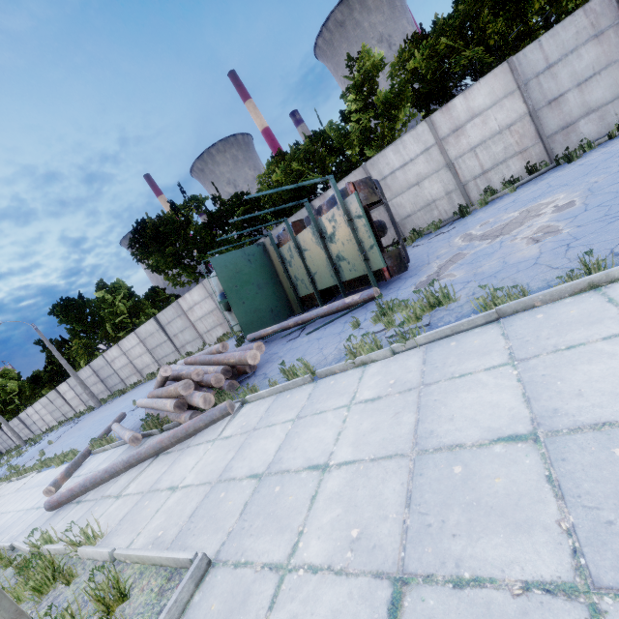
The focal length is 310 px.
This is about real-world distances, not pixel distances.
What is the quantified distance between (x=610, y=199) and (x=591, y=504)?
595 centimetres

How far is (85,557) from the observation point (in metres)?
4.48

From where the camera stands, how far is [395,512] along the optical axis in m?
2.42

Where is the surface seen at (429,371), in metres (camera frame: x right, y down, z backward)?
(1.50, 0.77, -3.84)

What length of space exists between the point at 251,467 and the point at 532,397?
11.1ft

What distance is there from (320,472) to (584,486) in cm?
223

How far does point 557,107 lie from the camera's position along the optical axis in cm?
1014

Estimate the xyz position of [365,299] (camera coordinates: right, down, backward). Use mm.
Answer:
(1416, -259, -7883)

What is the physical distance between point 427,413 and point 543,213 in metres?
6.15

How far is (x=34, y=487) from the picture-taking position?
11.5 m

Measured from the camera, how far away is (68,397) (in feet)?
106

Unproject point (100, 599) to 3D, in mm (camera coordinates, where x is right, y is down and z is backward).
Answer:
(-2113, 2923, -3123)

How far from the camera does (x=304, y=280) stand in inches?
441

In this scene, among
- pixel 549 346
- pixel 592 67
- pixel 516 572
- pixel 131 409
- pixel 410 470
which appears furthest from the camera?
pixel 131 409

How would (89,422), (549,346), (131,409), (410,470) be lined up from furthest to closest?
(89,422)
(131,409)
(549,346)
(410,470)

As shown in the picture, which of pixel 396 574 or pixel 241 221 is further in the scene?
pixel 241 221

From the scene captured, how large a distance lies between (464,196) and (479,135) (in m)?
2.06

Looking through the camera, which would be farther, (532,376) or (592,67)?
(592,67)

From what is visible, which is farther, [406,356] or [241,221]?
[241,221]

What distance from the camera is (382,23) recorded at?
69.8 m

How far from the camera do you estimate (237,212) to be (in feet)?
69.1

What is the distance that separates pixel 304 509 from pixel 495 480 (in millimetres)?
1737

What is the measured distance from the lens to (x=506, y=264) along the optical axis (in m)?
5.43
